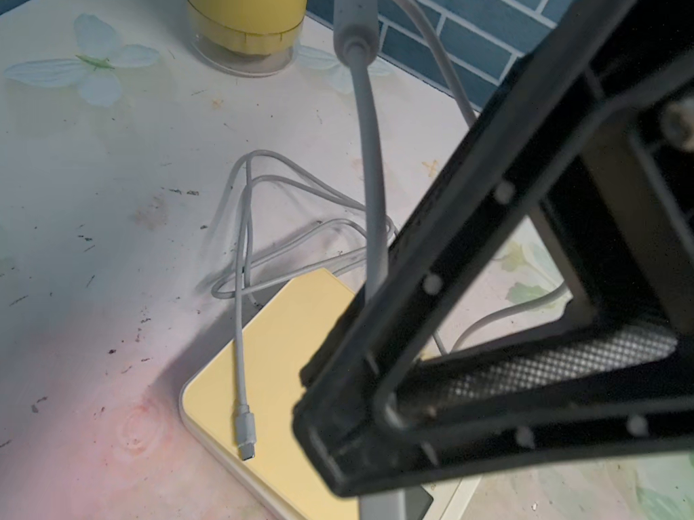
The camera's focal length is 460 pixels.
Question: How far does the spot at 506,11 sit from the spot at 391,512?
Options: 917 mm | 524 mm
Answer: 524 mm

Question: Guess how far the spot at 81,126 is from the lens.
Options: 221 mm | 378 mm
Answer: 378 mm

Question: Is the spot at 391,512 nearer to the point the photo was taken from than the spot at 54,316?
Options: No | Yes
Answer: Yes

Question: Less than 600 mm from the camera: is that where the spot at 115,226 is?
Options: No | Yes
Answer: Yes

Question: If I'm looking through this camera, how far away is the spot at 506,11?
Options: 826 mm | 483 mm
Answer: 483 mm

